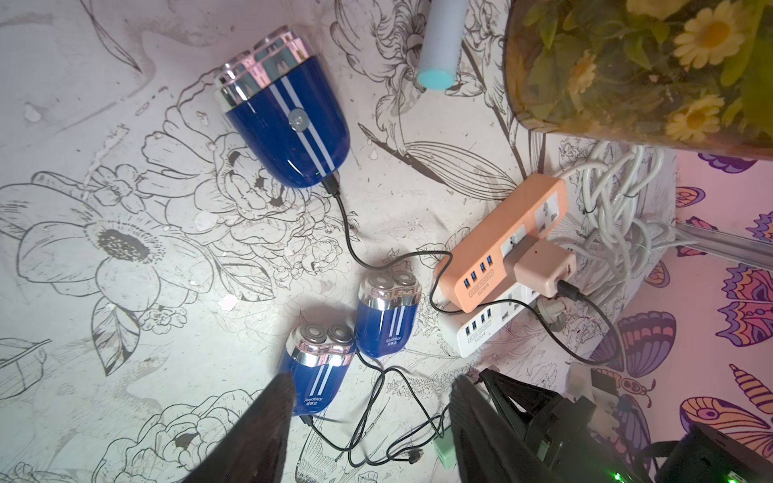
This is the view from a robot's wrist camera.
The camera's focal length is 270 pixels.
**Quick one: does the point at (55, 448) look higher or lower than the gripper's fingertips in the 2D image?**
In the 2D image, the point at (55, 448) appears lower than the gripper's fingertips.

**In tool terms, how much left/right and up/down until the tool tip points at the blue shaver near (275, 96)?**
The offset is 4.9 centimetres left and 8.5 centimetres up.

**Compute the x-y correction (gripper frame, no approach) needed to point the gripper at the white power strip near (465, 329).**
The in-plane displacement from the gripper axis to the white power strip near (465, 329) amounts to 9.6 centimetres right and 12.0 centimetres down.

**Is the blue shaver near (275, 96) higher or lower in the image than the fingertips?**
In the image, the blue shaver near (275, 96) appears higher than the fingertips.

